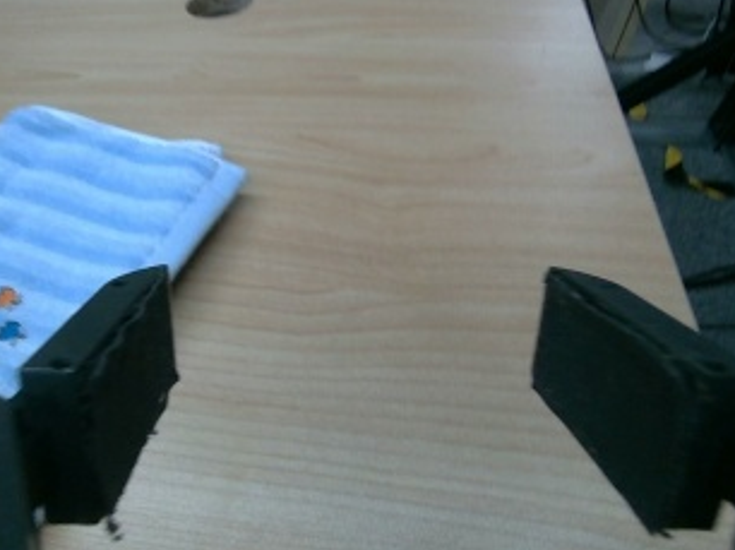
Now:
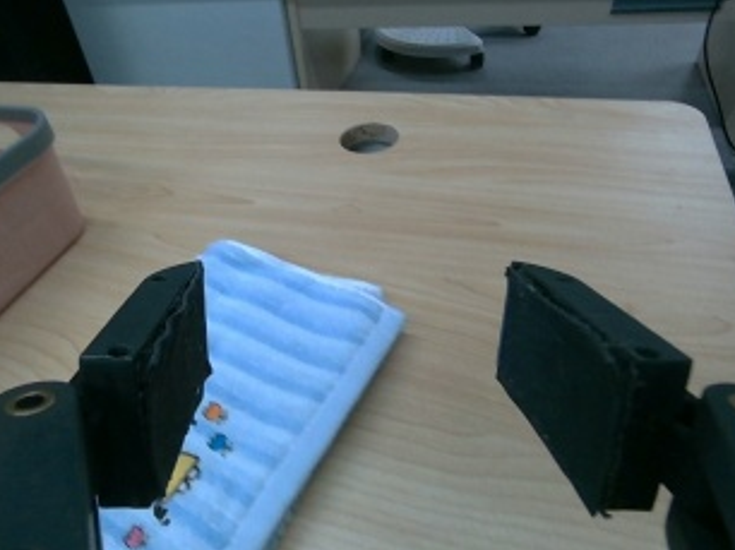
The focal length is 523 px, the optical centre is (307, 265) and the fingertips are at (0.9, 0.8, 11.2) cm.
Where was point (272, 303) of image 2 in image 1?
[86, 171]
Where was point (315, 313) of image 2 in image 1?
[138, 176]
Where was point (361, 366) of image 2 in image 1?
[189, 225]
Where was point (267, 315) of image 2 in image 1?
[80, 184]
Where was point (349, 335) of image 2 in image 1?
[176, 193]
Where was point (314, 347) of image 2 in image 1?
[135, 213]
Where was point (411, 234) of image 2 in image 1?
[262, 94]
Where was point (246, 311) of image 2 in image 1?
[53, 182]
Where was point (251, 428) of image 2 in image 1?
[51, 310]
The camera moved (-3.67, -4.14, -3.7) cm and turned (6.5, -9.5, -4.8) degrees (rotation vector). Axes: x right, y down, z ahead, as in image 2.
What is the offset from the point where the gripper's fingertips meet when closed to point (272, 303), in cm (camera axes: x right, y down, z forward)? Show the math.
Same point in image 1: (86, 171)
Lens distortion: small
Corrected for the turn = (86, 171) rotated by (-6.5, 9.5, 4.8) degrees = (190, 221)
Disparity in x = 190 - 272 = -82 px
Pixels from centre = 190 - 307 = -117 px
Depth = (focal length * move right - pixels from centre * move ahead) / disparity = (523 * (-3.67) - (-117) * (-3.7)) / (-82) = (-1919.41 - 432.9) / (-82) = -2352.31 / (-82) = 28.7 cm
Right of the camera = (x - centre x) * depth / focal length = (272 - 307) * 28.7 / 523 = -1.9 cm
Down from the camera = (y - centre y) * depth / focal length = (303 - 265) * 28.7 / 523 = 2.1 cm
From the fingertips = (right, down, depth) - fingertips = (-1.9, 2.1, 28.7) - (0.9, 0.8, 11.2) = (-2.8, 1.3, 17.5) cm
If I closed now, would that point be between the fingertips? no
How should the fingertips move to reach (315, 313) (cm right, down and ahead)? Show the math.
Same point in image 1: (138, 176)
Lens distortion: small
Corrected for the turn = (138, 176) rotated by (-6.5, 9.5, 4.8) degrees = (236, 229)
Disparity in y = 229 - 313 = -84 px
Pixels from centre = 229 - 265 = -36 px
Depth = (focal length * move down - pixels from centre * move ahead) / disparity = (523 * (-4.14) - (-36) * (-3.7)) / (-84) = (-2165.22 - 133.2) / (-84) = -2298.42 / (-84) = 27.4 cm
Right of the camera = (x - centre x) * depth / focal length = (315 - 307) * 27.4 / 523 = 0.4 cm
Down from the camera = (y - centre y) * depth / focal length = (313 - 265) * 27.4 / 523 = 2.5 cm
From the fingertips = (right, down, depth) - fingertips = (0.4, 2.5, 27.4) - (0.9, 0.8, 11.2) = (-0.5, 1.7, 16.2) cm
If I closed now, would that point be between the fingertips? no
